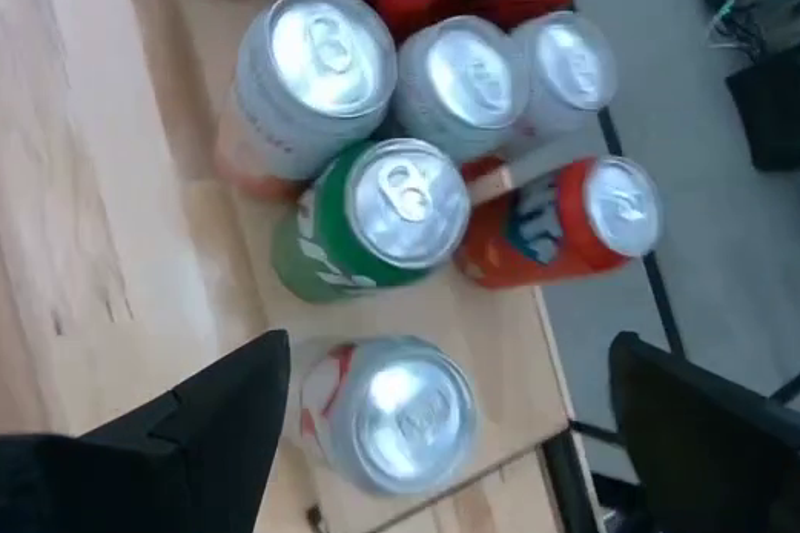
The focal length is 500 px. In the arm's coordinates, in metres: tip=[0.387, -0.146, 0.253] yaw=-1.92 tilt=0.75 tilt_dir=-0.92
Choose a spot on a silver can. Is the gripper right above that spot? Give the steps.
Silver can: pixel (389, 409)
Spot straight below the gripper: (252, 383)
Error right in the picture ≈ 0.027 m
Error up in the picture ≈ -0.013 m
Picture right, in the arm's axes = (cos(yaw), sin(yaw)) = (cos(-1.92), sin(-1.92)) = (-0.342, -0.940)
Picture up, in the arm's axes = (-sin(yaw), cos(yaw)) = (0.940, -0.342)
Move = error right × picture right + error up × picture up = 0.027 × (-0.342, -0.940) + (-0.013) × (0.940, -0.342) = (-0.021, -0.021) m
New position = tip + move = (0.387, -0.146) + (-0.021, -0.021) = (0.366, -0.167) m
Length of the move = √((-0.021)² + (-0.021)²) = 0.030 m
Lined up (within 0.02 m)? 0.030 ≥ 0.02, so no
